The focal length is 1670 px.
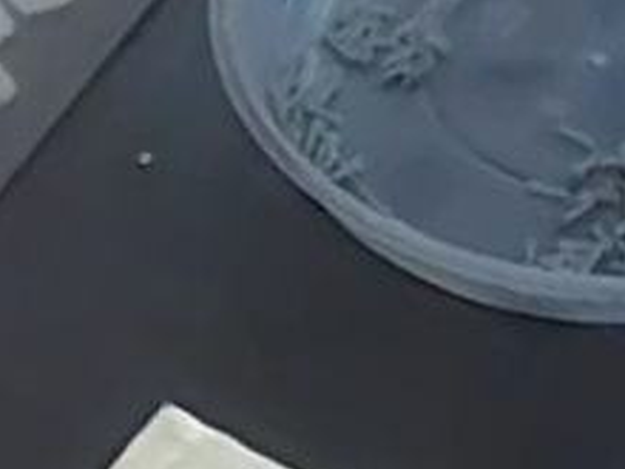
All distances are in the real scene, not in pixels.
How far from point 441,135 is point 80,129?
11.5 centimetres

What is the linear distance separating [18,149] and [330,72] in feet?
0.33

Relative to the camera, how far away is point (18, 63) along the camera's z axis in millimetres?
544

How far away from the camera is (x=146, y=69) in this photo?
56.1cm

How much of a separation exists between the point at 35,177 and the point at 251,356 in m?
0.13

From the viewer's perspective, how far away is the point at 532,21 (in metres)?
0.54

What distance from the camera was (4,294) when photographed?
1.687 ft

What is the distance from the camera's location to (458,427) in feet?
2.09

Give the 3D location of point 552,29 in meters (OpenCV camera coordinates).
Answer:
(0.078, -0.067, 0.539)

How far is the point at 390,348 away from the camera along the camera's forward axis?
2.062 feet

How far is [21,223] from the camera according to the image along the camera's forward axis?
52.2 cm

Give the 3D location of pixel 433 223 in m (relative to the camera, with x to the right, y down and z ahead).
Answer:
(0.036, -0.003, 0.499)

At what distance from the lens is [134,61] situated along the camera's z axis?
559mm

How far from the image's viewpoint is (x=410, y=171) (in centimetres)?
51.0

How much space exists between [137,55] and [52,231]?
0.232ft

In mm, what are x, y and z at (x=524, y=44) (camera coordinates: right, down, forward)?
(68, -61, 534)
